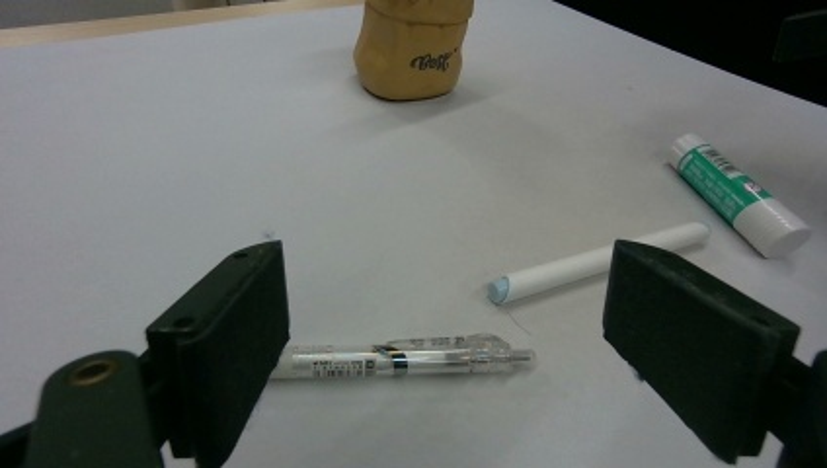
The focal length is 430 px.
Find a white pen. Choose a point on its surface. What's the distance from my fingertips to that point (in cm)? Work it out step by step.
Where the fingertips would meet: at (449, 262), depth ~ 11.4 cm
White pen: at (480, 353), depth ~ 17.0 cm
Forward = object depth - fingertip depth = 17.0 - 11.4 = 5.6 cm
Right of the fingertips ~ 1.8 cm
Down from the fingertips ~ 4.1 cm
Total distance = sqrt(forward**2 + right**2 + down**2) = sqrt(5.6**2 + 1.8**2 + 4.1**2) = 7.2 cm
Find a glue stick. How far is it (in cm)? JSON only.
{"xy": [773, 229], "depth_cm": 23.7}
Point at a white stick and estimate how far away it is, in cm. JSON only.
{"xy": [541, 277], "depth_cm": 20.0}
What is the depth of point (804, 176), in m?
0.33
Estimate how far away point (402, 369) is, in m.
0.16
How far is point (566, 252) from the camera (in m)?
0.23
